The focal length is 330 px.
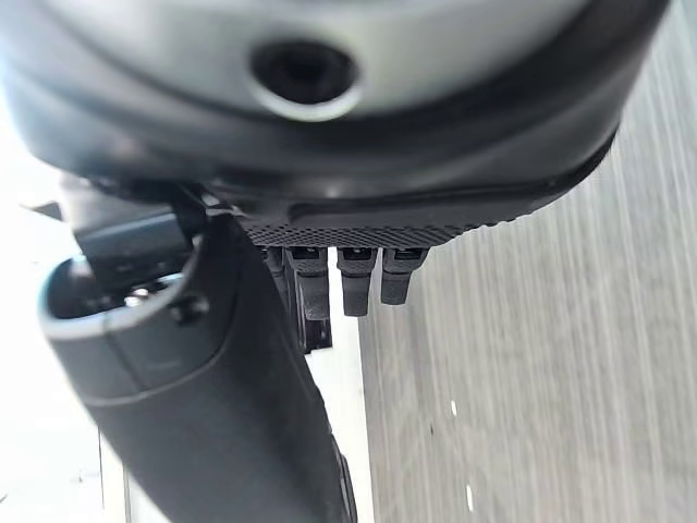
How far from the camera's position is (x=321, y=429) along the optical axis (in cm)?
8.2

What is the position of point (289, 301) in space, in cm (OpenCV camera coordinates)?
(-3.0, 1.4, 17.0)

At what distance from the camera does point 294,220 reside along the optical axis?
7.5 cm

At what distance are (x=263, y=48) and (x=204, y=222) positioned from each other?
0.030m

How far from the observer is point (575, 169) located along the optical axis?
6.5 cm

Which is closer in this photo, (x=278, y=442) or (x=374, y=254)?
(x=278, y=442)

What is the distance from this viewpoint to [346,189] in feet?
0.198

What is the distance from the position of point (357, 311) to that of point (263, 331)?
14.5 centimetres

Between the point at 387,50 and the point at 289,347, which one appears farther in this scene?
the point at 289,347

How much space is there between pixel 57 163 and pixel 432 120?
0.058 meters

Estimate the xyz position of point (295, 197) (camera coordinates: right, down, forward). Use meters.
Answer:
(-0.009, -0.014, 0.060)

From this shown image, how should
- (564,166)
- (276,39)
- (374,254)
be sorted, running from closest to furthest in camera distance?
(276,39) → (564,166) → (374,254)

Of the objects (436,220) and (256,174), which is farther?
(436,220)

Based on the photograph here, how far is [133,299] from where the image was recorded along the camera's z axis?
50 mm

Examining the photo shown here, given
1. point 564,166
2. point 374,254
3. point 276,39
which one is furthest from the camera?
point 374,254

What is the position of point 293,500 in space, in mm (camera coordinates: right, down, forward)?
(-12, 49, 71)

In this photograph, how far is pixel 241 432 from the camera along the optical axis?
0.059 metres

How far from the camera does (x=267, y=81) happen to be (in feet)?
0.147

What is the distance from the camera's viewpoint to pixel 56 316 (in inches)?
1.85

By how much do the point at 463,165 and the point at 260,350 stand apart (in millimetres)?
50

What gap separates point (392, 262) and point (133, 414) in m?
0.117

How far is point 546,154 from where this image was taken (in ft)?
0.196

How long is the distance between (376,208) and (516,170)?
2.8 cm
